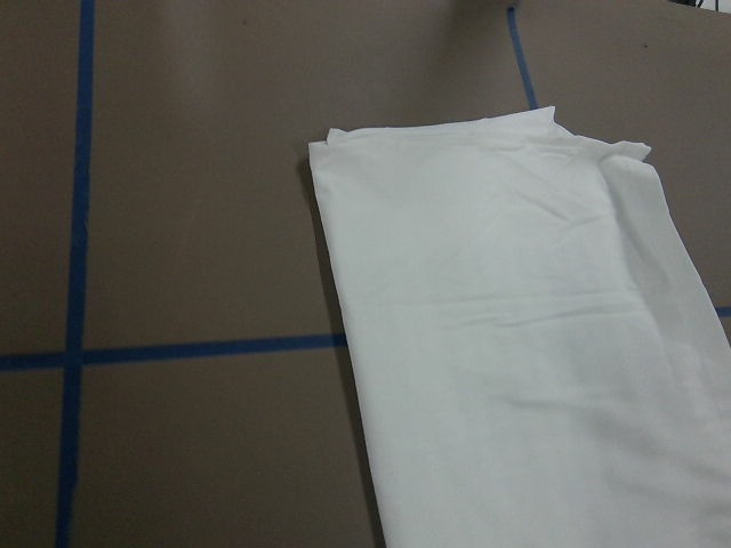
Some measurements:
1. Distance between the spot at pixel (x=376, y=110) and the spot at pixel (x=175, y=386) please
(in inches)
approx 11.0 in
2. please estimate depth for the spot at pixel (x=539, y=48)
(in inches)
Approximately 22.0 in.
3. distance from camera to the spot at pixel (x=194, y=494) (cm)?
I'd say 32.0 cm.
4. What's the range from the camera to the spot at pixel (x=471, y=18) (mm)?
Looks like 541 mm.
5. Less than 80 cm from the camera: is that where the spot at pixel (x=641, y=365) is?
Yes
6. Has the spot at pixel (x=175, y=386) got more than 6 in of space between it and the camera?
Yes
